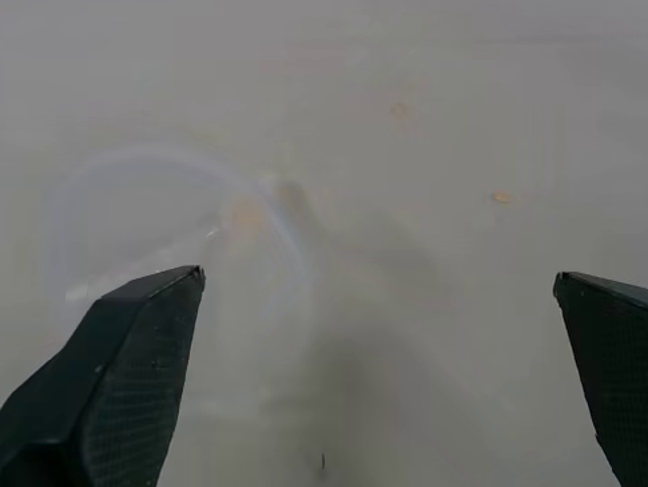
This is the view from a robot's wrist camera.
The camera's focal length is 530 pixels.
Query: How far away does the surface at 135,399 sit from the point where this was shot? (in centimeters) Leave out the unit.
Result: 6.9
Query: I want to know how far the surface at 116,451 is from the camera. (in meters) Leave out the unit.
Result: 0.064
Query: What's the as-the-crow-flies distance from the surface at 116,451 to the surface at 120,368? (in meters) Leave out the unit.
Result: 0.010
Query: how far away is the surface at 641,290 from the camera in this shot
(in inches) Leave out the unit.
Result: 3.1
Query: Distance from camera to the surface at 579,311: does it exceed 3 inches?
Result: yes
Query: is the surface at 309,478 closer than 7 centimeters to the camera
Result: no
